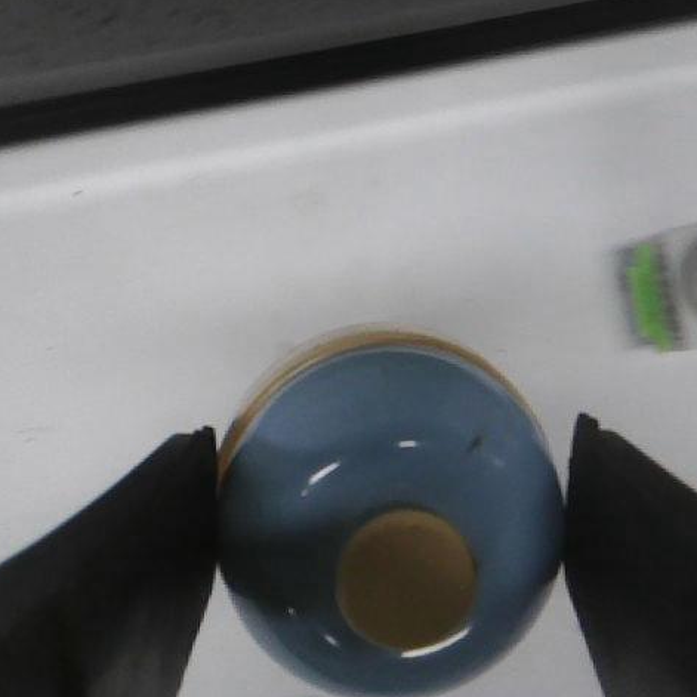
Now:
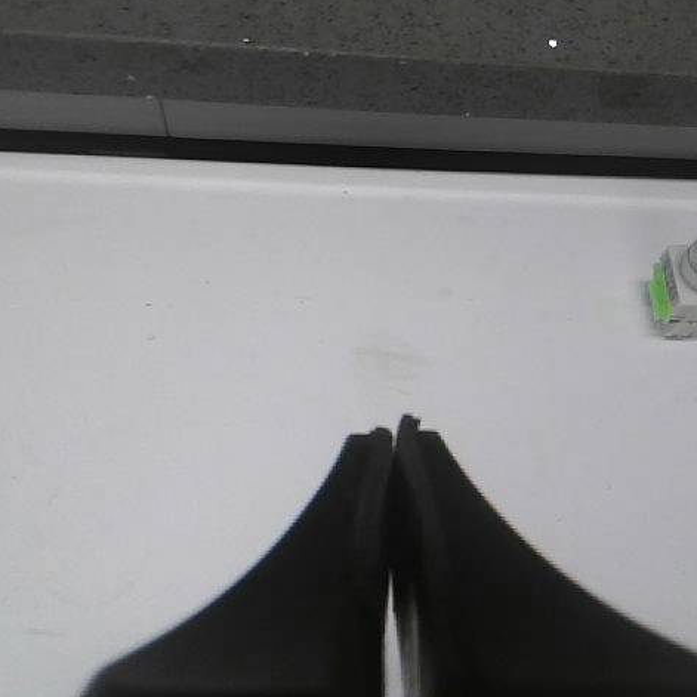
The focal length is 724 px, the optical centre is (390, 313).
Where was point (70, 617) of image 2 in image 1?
out of view
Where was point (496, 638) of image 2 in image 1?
on the gripper
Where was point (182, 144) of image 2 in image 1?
out of view
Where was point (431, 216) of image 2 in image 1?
[239, 210]
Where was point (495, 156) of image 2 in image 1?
[334, 56]
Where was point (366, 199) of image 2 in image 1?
[115, 201]
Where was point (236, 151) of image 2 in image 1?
out of view
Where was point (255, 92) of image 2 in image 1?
out of view
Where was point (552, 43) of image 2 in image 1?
out of view
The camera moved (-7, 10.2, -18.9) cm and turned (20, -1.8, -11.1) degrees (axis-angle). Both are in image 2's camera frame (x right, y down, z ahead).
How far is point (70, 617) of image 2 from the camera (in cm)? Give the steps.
Same point in image 1: out of view, so can't triangulate
Estimated depth ≈ 32.0 cm
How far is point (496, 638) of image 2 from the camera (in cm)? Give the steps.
Same point in image 1: it moves with the camera, so can't triangulate
Estimated depth ≈ 6.2 cm
